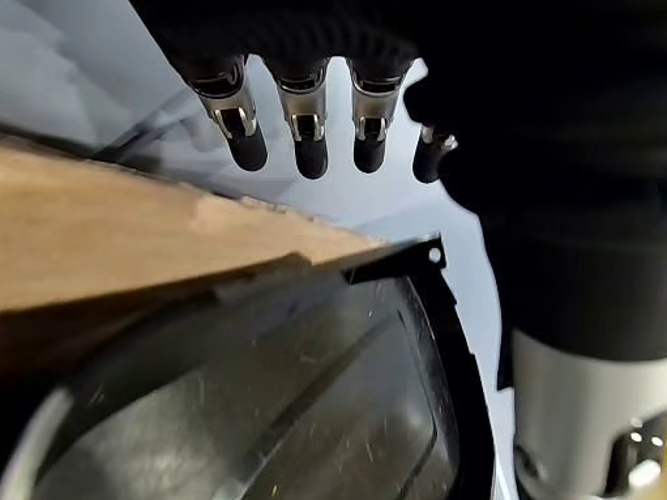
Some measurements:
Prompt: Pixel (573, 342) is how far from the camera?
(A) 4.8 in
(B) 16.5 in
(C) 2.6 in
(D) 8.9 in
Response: (C)

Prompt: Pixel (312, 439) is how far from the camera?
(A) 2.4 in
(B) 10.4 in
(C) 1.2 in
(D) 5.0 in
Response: (D)

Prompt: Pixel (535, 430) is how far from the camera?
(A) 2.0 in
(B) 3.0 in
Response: (B)

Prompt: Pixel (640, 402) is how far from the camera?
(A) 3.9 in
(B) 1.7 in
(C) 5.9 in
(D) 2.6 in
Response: (D)

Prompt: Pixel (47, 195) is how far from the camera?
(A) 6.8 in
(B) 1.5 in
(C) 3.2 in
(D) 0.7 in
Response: (C)

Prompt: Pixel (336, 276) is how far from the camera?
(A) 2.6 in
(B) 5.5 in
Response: (B)

